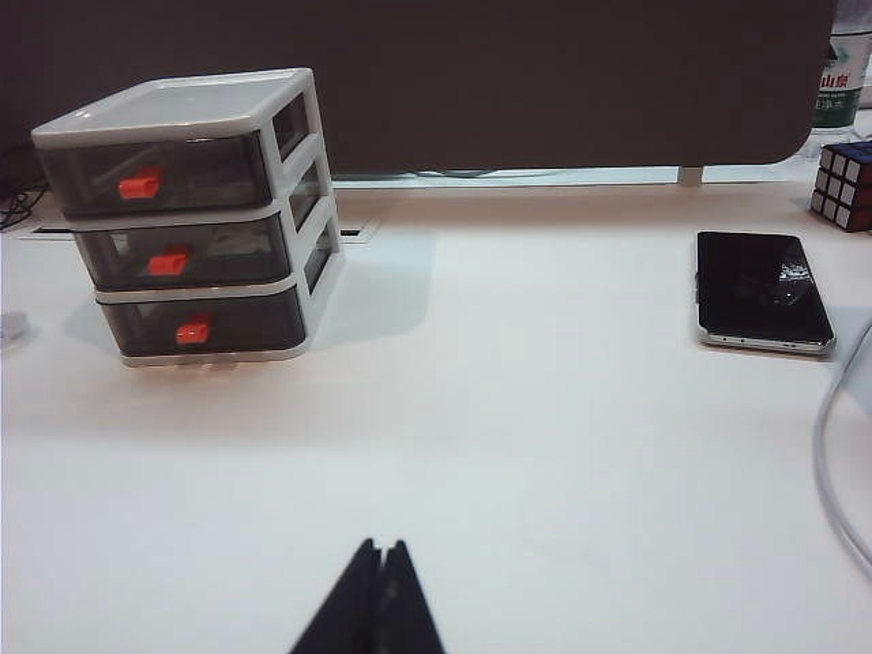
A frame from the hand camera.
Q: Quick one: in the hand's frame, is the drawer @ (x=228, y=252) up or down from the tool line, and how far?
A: Down by 8.0 centimetres
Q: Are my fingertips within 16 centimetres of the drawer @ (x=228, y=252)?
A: No
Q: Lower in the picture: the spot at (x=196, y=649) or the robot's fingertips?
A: The spot at (x=196, y=649)
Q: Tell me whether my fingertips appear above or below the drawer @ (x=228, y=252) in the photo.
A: Below
